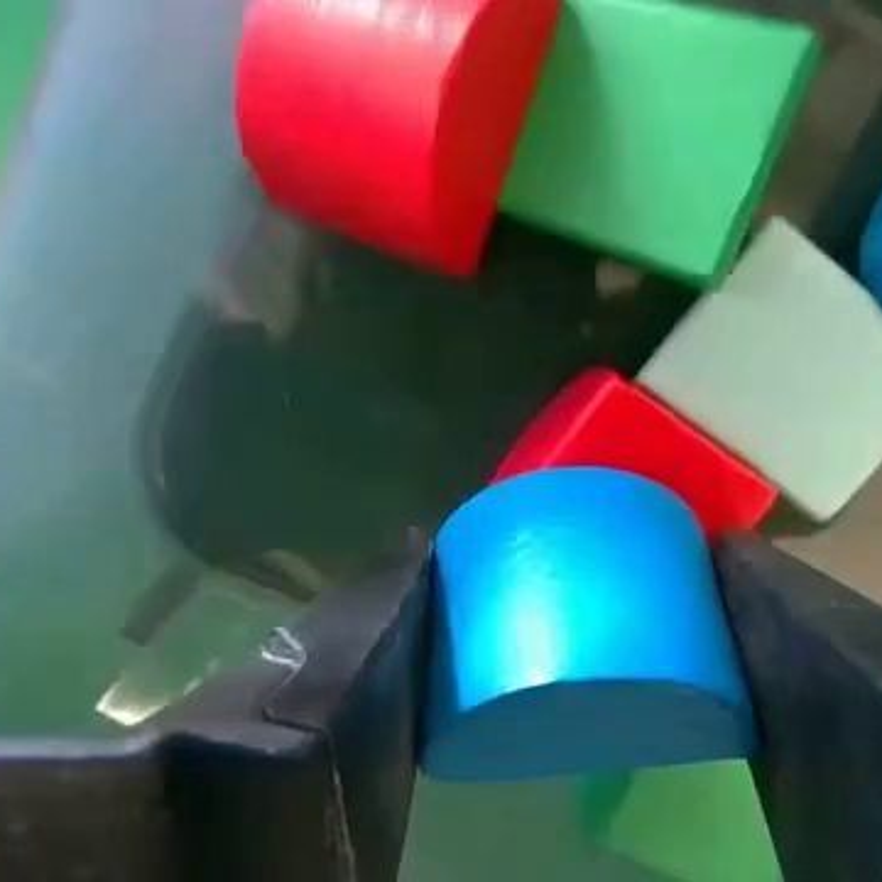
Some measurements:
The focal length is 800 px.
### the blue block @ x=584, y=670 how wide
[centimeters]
The blue block @ x=584, y=670: about 3.2 centimeters.

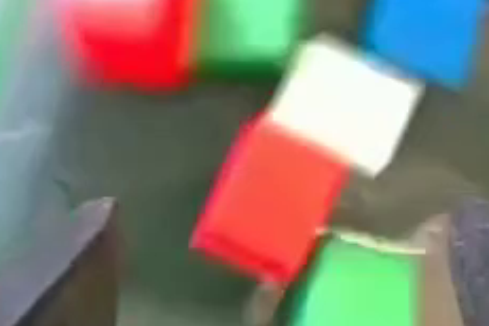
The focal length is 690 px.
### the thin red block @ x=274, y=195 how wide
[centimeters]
The thin red block @ x=274, y=195: about 3.2 centimeters.

